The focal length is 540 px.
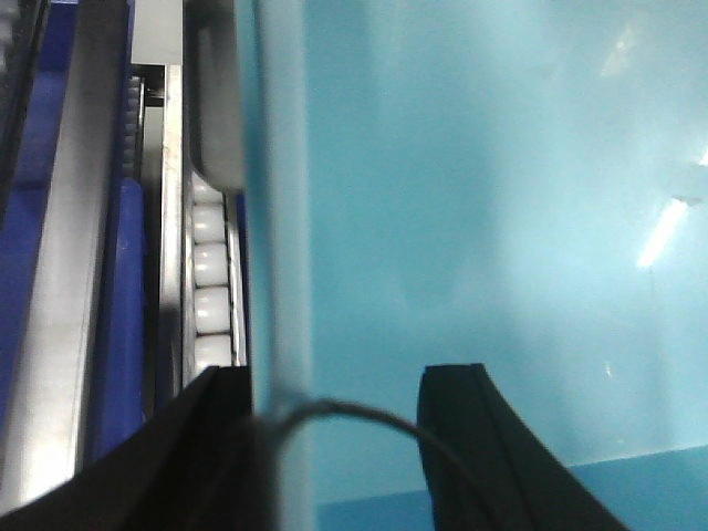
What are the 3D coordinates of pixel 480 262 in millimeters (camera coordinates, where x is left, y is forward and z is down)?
(-53, 211, 8)

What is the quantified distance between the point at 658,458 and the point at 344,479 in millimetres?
117

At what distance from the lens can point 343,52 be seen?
0.22 metres

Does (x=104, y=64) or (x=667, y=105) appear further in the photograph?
(x=104, y=64)

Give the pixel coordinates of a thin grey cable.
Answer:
(343, 410)

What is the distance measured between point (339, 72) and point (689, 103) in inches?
5.64

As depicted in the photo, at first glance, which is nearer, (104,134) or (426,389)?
(426,389)

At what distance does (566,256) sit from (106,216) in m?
0.27

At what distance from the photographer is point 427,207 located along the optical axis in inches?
8.33

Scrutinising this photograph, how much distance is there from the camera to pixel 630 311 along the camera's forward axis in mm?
210

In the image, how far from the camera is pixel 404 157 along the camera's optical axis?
21.2cm

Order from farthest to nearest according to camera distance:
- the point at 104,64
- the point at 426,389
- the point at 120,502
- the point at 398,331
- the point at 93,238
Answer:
the point at 104,64
the point at 93,238
the point at 398,331
the point at 426,389
the point at 120,502

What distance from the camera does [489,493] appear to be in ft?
0.24

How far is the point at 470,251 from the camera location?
8.31 inches

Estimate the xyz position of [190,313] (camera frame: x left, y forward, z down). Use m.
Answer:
(0.106, 0.389, 0.051)

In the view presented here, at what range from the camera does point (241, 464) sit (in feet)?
0.27

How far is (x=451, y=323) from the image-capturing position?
208mm

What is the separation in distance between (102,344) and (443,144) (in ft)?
0.71
